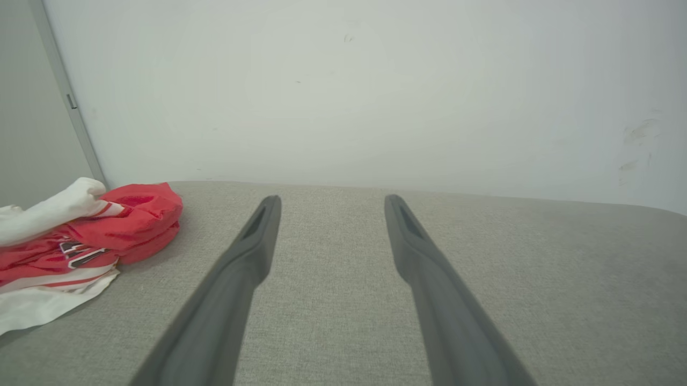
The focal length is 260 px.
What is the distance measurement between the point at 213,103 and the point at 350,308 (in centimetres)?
57.3

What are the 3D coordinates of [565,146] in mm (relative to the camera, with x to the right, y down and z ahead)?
(550, -91, 627)

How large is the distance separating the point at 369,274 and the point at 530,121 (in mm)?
582

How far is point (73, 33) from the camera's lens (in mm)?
552

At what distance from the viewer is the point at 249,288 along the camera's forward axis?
75mm

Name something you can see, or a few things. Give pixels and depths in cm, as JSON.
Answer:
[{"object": "grey vertical strip", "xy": [70, 107], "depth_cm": 60.4}]

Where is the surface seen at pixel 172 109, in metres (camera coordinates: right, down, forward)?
(-0.410, -0.178, 0.620)

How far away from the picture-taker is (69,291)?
0.761 feet

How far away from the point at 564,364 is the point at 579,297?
3.64 inches

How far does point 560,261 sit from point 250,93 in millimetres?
633

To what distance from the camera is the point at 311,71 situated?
1.885ft

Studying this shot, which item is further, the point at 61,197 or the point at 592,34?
the point at 592,34

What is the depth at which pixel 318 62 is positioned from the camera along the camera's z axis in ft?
1.859

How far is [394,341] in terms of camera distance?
0.213 metres

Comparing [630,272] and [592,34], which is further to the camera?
[592,34]

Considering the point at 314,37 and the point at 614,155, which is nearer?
the point at 314,37

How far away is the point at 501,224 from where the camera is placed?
375mm

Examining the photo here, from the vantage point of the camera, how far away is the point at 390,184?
0.683 metres
